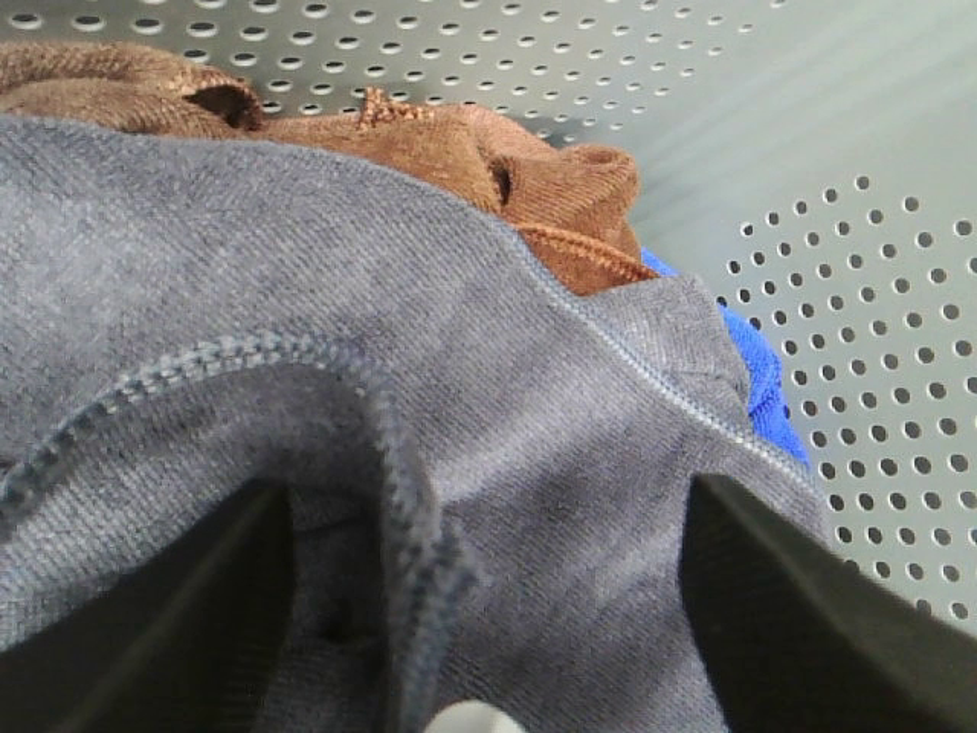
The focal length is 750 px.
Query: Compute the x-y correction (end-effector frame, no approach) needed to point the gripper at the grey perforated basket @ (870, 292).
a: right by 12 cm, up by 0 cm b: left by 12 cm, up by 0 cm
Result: a
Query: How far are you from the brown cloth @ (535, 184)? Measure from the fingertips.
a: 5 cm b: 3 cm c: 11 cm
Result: c
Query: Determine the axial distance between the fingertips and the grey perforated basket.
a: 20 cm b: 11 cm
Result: b
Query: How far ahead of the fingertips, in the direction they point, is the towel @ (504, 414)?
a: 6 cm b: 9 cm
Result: a
